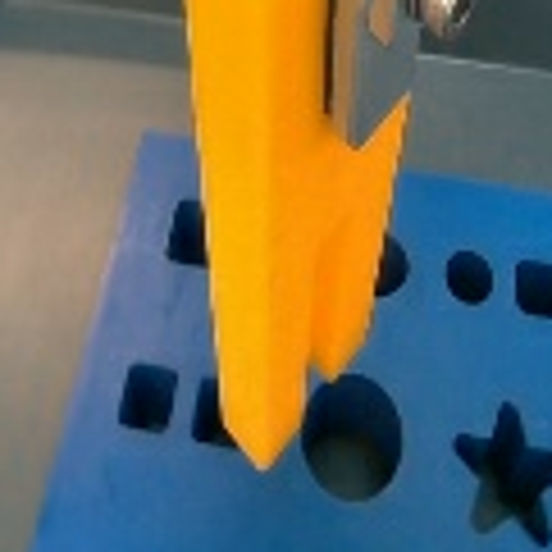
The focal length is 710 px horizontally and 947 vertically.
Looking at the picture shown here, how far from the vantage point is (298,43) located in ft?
0.405

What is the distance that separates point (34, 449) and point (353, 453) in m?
0.155

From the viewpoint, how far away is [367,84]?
0.438ft

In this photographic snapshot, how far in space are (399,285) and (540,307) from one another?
0.069 metres

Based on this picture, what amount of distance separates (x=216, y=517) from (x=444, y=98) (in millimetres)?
253

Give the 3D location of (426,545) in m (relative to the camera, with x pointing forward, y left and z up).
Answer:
(0.283, -0.059, -0.078)

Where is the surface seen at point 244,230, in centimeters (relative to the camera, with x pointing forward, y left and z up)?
(15.9, 0.7, 0.8)

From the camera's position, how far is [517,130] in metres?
0.429

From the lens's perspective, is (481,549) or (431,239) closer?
(481,549)

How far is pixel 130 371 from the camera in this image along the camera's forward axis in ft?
1.041

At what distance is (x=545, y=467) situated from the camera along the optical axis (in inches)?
11.97

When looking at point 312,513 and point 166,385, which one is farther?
point 166,385

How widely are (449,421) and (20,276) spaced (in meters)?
0.237

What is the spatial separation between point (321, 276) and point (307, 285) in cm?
1.8

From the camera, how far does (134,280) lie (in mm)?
334

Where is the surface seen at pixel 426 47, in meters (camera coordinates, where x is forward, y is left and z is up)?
(0.455, -0.098, 0.112)

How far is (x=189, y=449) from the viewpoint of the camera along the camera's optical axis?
0.988ft

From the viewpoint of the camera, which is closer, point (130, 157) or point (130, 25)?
point (130, 157)

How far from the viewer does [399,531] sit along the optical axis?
286 mm

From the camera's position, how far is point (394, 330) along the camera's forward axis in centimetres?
32.1

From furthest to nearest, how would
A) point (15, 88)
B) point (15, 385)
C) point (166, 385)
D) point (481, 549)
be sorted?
point (15, 88) > point (15, 385) > point (166, 385) > point (481, 549)

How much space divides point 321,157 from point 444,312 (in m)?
0.187

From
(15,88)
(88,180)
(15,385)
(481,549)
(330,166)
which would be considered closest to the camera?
(330,166)
